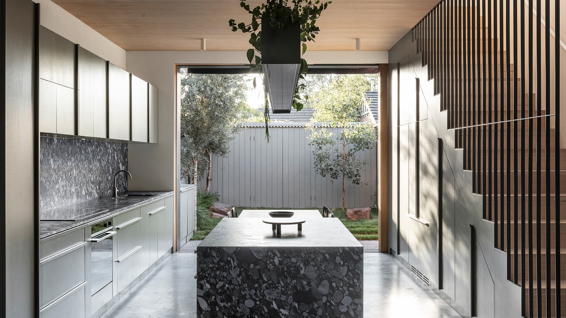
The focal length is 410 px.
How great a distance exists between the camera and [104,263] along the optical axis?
3.37m

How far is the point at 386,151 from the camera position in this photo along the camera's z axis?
5.80 m

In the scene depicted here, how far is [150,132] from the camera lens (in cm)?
538

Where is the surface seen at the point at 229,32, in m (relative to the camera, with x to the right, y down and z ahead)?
(-0.64, -1.52, 4.85)

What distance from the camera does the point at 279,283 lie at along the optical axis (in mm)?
2471

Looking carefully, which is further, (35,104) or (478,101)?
(478,101)

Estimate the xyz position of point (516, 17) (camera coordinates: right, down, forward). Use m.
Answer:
(1.51, -0.91, 2.63)

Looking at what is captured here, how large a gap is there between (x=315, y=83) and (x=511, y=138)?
12886 millimetres

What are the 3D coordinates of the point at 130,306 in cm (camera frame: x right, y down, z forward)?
(-138, 134, 366)

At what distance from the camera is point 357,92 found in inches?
346

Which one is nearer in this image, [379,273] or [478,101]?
[478,101]

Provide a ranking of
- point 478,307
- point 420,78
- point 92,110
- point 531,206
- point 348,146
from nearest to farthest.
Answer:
point 531,206
point 478,307
point 92,110
point 420,78
point 348,146

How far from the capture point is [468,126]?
3.27 metres

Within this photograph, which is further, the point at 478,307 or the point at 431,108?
the point at 431,108

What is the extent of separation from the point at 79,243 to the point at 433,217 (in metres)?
3.14

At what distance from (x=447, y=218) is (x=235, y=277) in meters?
2.13

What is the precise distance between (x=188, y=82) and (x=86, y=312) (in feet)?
17.7

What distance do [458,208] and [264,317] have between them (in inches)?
76.2

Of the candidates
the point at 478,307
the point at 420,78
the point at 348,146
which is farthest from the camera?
the point at 348,146

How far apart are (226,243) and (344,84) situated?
267 inches

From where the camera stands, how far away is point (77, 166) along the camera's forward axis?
4.15 meters

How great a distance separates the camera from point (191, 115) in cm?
778

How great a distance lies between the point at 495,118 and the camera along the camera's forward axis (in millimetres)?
2891
